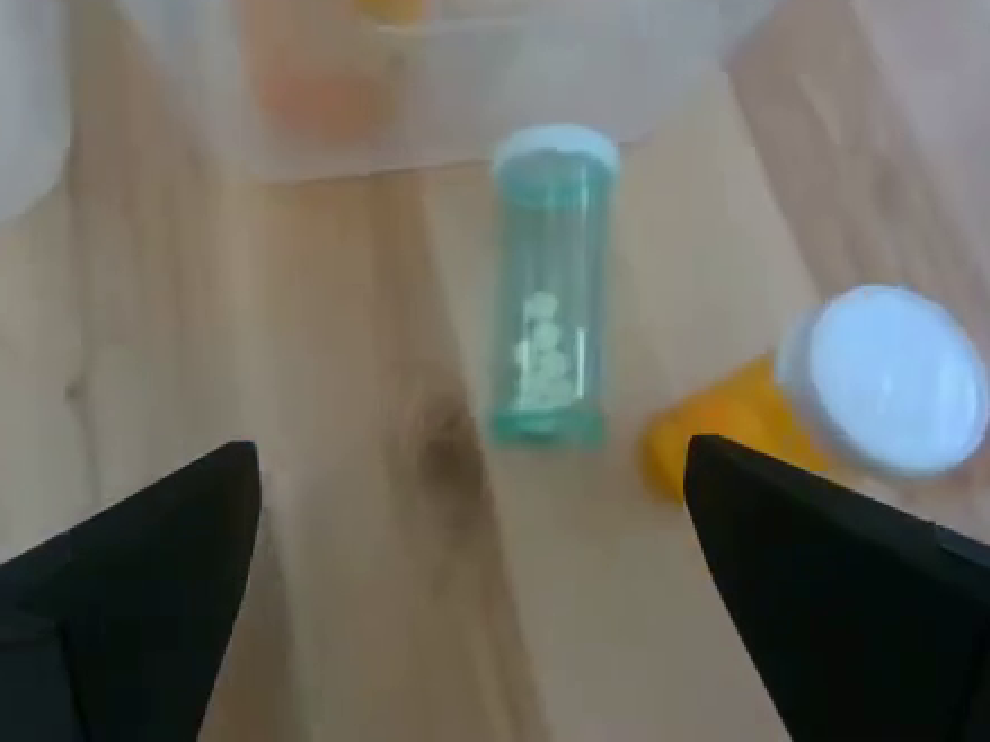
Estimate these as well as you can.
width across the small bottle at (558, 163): 2.4 cm
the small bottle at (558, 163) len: 7.0 cm
